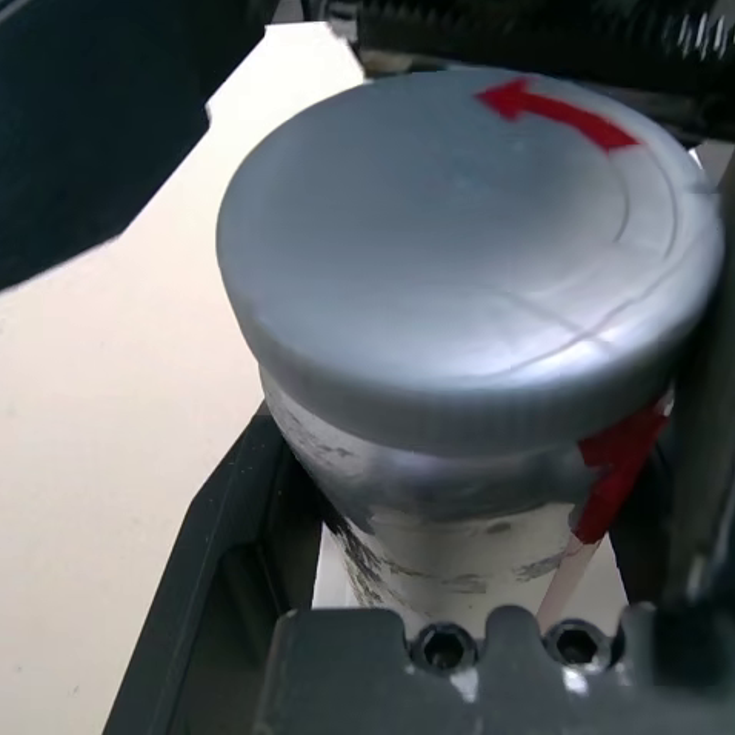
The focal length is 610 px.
Quick one: depth of the grey cap at (x=471, y=257)? (in mm) Answer: 62
will need to grip the grey cap at (x=471, y=257), how wide is it
(in mm) Answer: 54
